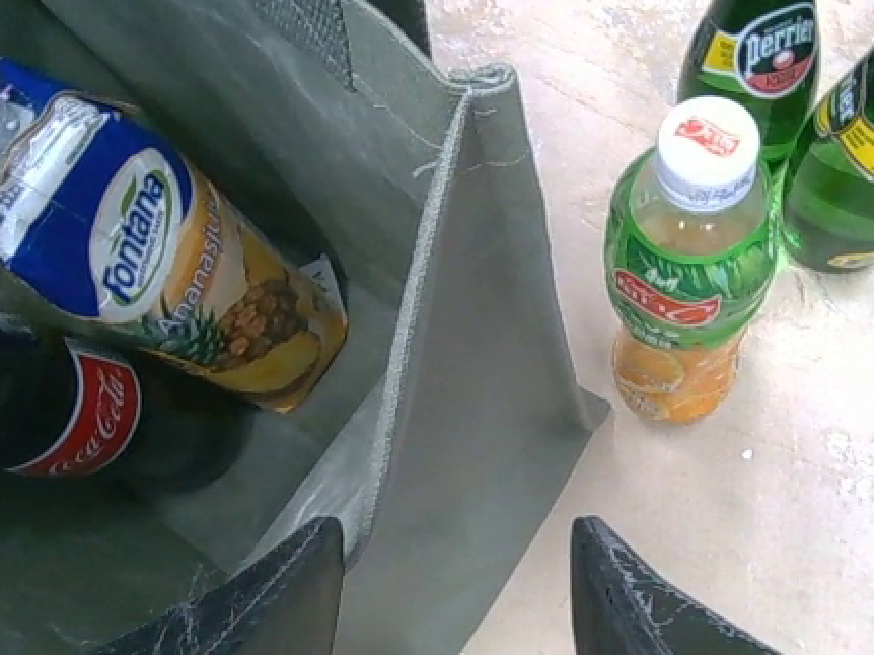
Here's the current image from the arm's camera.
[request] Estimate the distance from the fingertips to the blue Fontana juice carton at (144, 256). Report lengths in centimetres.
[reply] Around 21.2 centimetres, I'd say.
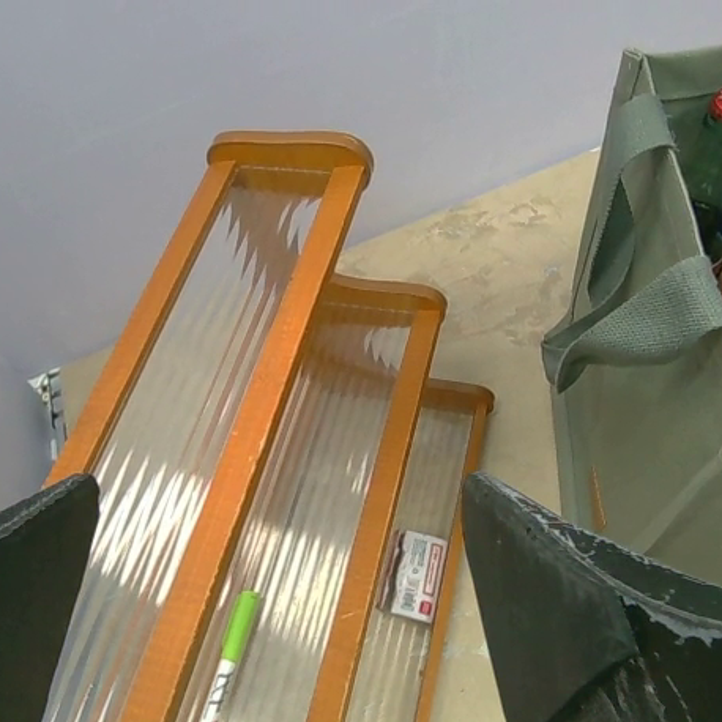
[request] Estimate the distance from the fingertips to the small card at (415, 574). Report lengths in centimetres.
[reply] Around 39.1 centimetres, I'd say.
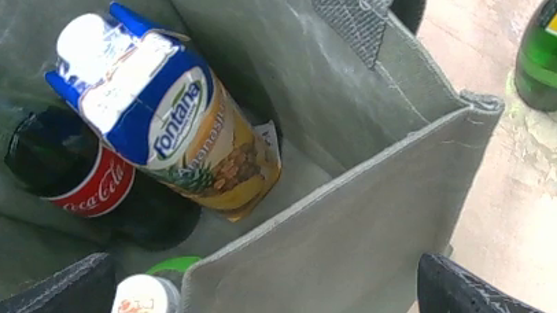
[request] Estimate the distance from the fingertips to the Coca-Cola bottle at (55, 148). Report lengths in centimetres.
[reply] Around 22.1 centimetres, I'd say.
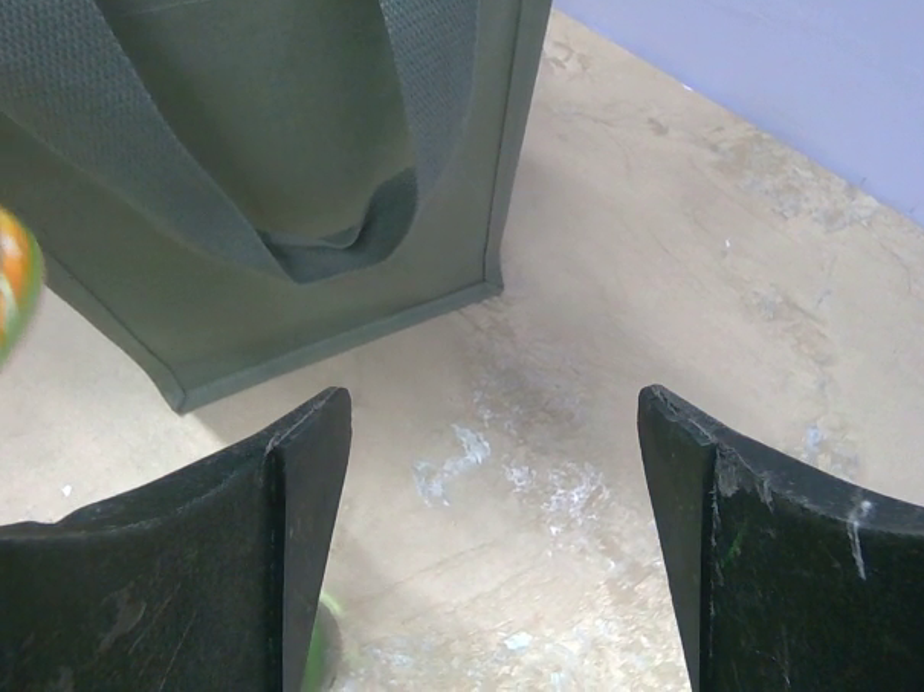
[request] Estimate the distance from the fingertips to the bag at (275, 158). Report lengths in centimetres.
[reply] Around 16.4 centimetres, I'd say.
